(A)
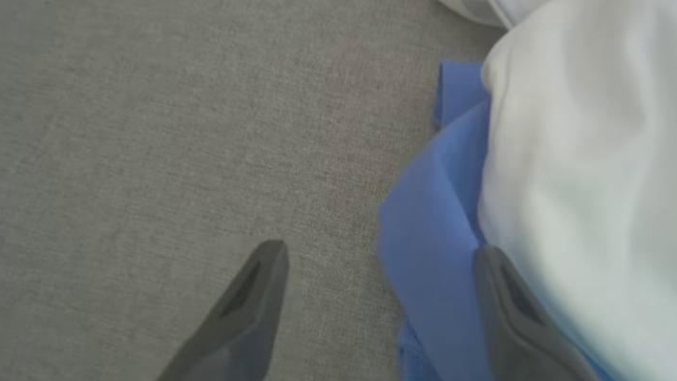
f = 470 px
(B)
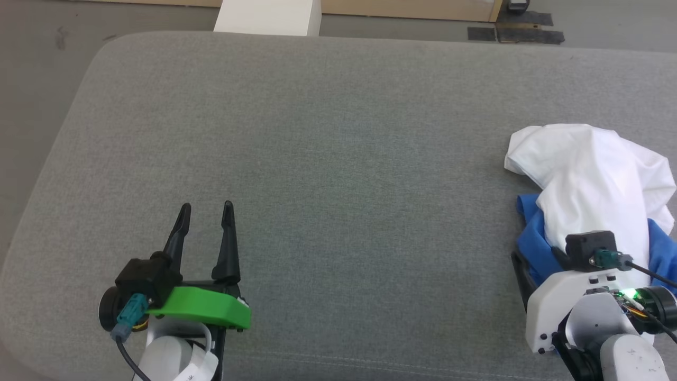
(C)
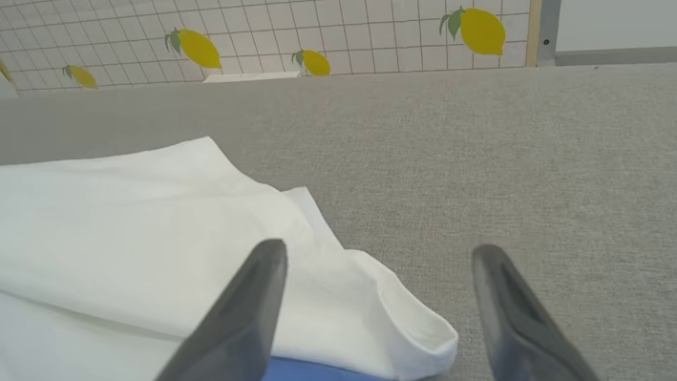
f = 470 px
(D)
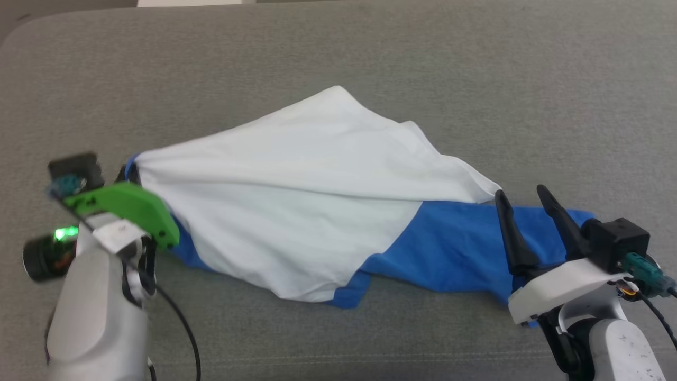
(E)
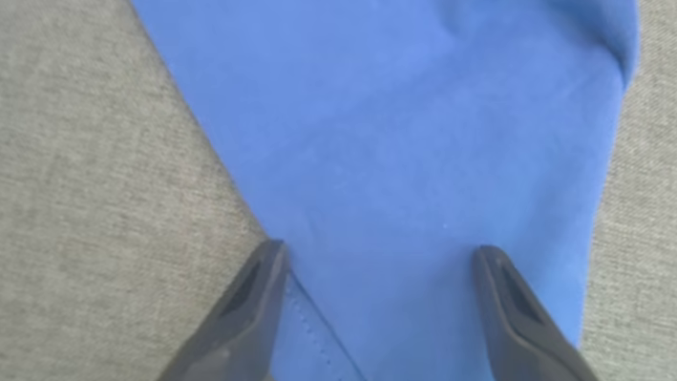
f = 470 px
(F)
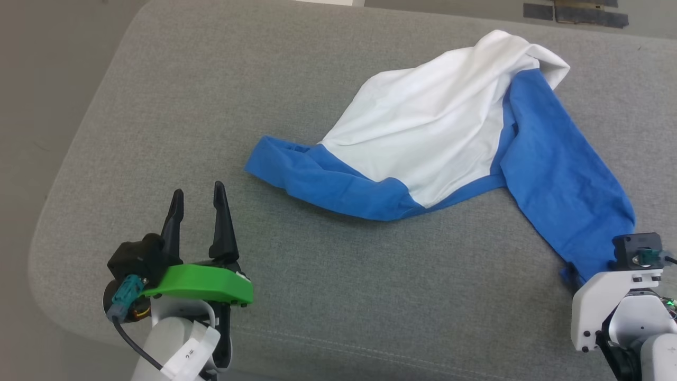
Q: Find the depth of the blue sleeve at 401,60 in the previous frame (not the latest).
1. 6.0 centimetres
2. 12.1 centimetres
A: 2. 12.1 centimetres
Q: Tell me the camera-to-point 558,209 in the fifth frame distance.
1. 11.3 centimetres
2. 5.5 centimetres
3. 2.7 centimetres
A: 1. 11.3 centimetres
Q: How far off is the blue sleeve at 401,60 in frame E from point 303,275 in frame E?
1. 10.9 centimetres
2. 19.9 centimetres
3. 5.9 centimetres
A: 3. 5.9 centimetres
